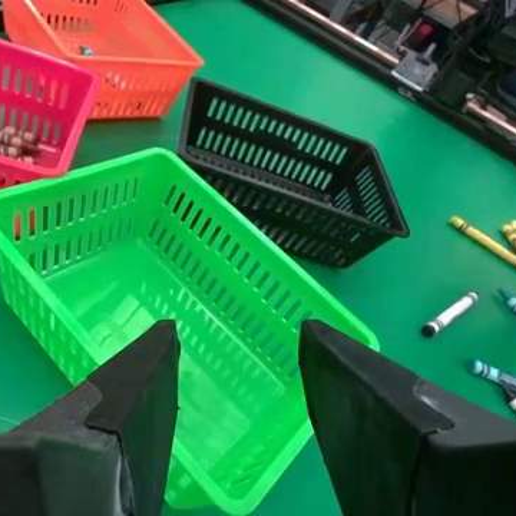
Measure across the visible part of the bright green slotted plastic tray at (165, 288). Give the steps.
True size ≈ 15.8 cm
Edge pixels: (13, 187), (303, 447)
Size in the image = √((303 - 13)² + (447 - 187)²) = 389 px
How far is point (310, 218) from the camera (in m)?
0.303
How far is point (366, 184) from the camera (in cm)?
35.9
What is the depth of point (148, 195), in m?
0.268
